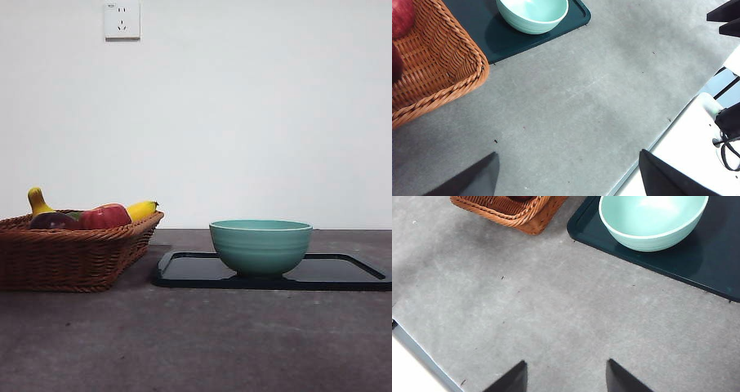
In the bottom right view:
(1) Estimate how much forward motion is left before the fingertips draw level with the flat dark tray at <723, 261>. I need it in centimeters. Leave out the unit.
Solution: 20.1
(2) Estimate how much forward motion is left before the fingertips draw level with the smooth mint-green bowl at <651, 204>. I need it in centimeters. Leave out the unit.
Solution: 28.9
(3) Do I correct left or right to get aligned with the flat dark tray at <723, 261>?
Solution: right
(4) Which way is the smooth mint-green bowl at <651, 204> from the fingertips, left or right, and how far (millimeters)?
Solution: 116 to the right
